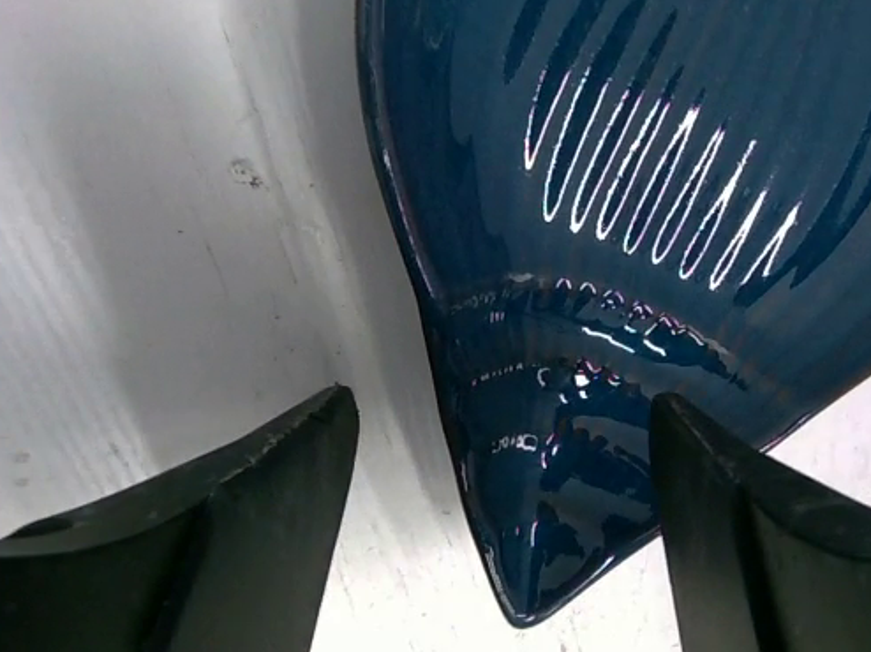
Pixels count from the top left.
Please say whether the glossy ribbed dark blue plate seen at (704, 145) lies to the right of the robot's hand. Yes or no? yes
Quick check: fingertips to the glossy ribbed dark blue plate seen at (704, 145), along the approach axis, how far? 5.5 centimeters
